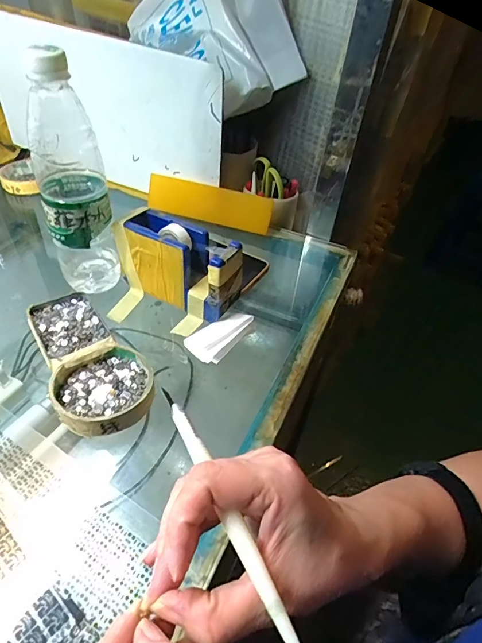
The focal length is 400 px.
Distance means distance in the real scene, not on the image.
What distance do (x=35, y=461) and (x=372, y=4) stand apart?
0.519 meters

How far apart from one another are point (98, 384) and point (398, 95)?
1.617ft

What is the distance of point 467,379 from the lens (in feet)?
5.149

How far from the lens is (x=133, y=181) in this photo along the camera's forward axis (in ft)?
2.104

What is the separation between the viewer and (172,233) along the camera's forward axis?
1.328ft

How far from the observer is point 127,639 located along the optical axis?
0.166 metres

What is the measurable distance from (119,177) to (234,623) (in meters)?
0.632

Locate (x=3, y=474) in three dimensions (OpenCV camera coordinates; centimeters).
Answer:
(-17.7, 11.3, 29.4)

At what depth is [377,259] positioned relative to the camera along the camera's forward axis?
119.2 centimetres

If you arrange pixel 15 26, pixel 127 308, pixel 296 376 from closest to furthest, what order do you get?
1. pixel 296 376
2. pixel 127 308
3. pixel 15 26

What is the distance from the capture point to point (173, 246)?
1.261ft

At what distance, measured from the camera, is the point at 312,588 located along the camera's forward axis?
185 millimetres

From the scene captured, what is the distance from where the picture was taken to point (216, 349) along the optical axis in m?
0.384

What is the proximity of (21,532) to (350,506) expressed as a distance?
0.217m

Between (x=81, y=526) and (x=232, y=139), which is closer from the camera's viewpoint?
(x=81, y=526)

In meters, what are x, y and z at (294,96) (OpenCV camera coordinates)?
(0.075, -0.317, 0.558)

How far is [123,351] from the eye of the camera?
36.7cm

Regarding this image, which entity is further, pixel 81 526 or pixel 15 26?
pixel 15 26

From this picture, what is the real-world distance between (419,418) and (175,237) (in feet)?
5.705

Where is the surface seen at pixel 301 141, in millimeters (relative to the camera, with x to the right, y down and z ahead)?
(90, -268, 589)

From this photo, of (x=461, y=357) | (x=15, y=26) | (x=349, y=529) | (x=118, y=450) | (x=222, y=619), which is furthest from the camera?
(x=461, y=357)

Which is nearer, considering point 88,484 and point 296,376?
point 88,484

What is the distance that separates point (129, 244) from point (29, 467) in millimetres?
227
